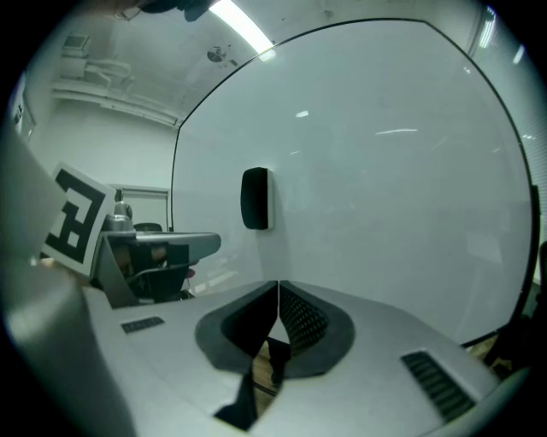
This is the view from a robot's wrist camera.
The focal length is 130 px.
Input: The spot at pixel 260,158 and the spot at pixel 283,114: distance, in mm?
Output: roughly 103 mm
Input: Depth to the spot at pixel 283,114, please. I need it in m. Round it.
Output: roughly 0.22 m
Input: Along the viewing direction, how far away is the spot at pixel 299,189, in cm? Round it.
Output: roughly 21 cm
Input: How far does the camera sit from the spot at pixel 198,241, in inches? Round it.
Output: roughly 5 in
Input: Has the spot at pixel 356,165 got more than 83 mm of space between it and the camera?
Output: yes
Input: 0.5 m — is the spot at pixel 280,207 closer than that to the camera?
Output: yes
